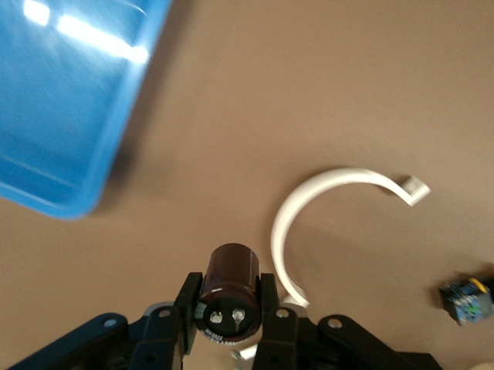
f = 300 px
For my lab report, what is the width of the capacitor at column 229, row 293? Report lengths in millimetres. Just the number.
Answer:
28
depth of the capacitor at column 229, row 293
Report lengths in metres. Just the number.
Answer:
0.132
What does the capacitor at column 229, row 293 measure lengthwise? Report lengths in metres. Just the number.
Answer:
0.052
